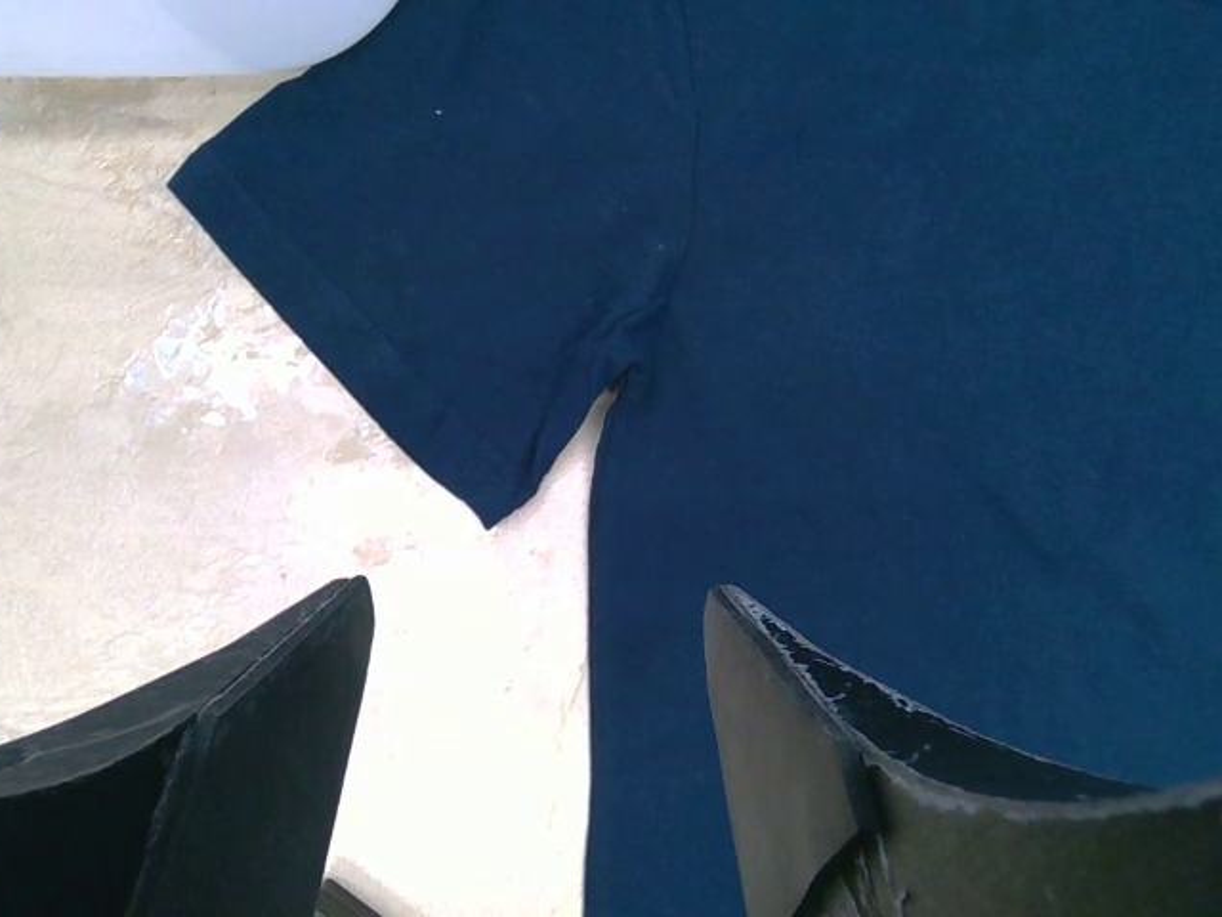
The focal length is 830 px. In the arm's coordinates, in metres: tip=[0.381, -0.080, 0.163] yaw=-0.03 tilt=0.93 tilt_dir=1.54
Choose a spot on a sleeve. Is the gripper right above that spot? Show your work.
Sleeve: pixel (440, 195)
Where the gripper would land: (558, 566)
Gap right in the image ≈ -0.043 m
Gap up in the image ≈ 0.134 m
Image right, in the arm's axes = (cos(yaw), sin(yaw)) = (cos(-0.03), sin(-0.03)) = (1.000, -0.030)
Image up, in the arm's axes = (-sin(yaw), cos(yaw)) = (0.030, 1.000)
Move = gap right · image right + gap up · image up = -0.043 · (1.000, -0.030) + 0.134 · (0.030, 1.000) = (-0.039, 0.135) m
New position = tip + move = (0.381, -0.080) + (-0.039, 0.135) = (0.342, 0.055) m
Length of the move = √((-0.039)² + 0.135²) = 0.141 m
Lined up (within 0.02 m)? 0.141 ≥ 0.02, so no
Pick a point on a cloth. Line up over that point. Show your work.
Cloth: pixel (940, 247)
Where the gripper would land: (558, 566)
Gap right in the image ≈ 0.139 m
Gap up in the image ≈ 0.115 m
Image right, in the arm's axes = (cos(yaw), sin(yaw)) = (cos(-0.03), sin(-0.03)) = (1.000, -0.030)
Image up, in the arm's axes = (-sin(yaw), cos(yaw)) = (0.030, 1.000)
Move = gap right · image right + gap up · image up = 0.139 · (1.000, -0.030) + 0.115 · (0.030, 1.000) = (0.142, 0.111) m
New position = tip + move = (0.381, -0.080) + (0.142, 0.111) = (0.523, 0.031) m
Length of the move = √(0.142² + 0.111²) = 0.180 m
Lined up before moving (within 0.02 m)? 0.180 ≥ 0.02, so no
